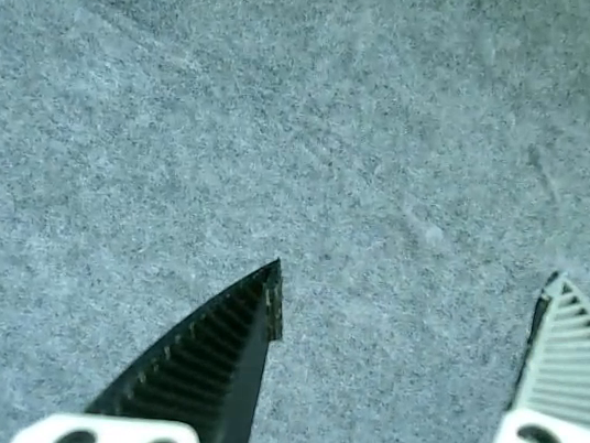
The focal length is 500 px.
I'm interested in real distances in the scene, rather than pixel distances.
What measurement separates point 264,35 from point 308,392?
171mm

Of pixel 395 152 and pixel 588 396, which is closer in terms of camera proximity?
pixel 588 396

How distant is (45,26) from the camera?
0.204 meters

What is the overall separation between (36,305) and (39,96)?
0.092 meters

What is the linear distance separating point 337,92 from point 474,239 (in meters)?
0.098

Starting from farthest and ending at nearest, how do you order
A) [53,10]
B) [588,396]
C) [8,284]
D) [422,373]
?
[422,373], [8,284], [53,10], [588,396]

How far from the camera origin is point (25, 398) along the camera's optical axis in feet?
0.786

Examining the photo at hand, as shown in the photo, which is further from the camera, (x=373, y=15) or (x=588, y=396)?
(x=373, y=15)

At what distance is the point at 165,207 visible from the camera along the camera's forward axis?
0.737ft

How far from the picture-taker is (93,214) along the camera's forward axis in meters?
0.223

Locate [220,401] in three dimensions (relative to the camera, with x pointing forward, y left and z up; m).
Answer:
(0.089, 0.013, -0.031)

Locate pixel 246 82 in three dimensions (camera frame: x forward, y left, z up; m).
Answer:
(0.216, 0.021, 0.061)

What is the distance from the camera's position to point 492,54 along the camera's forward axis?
221mm

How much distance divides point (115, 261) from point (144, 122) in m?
0.064

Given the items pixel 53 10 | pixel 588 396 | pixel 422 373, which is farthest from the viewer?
pixel 422 373

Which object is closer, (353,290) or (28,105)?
(28,105)

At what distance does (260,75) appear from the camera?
0.707 feet

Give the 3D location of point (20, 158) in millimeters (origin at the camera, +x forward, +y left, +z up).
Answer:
(215, 116, 27)

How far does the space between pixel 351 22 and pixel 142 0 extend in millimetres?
88

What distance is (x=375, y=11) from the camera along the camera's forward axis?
21.3 cm

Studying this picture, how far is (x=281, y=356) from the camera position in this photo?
0.246 metres

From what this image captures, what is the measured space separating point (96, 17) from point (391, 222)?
15.5 cm

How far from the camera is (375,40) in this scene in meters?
0.216
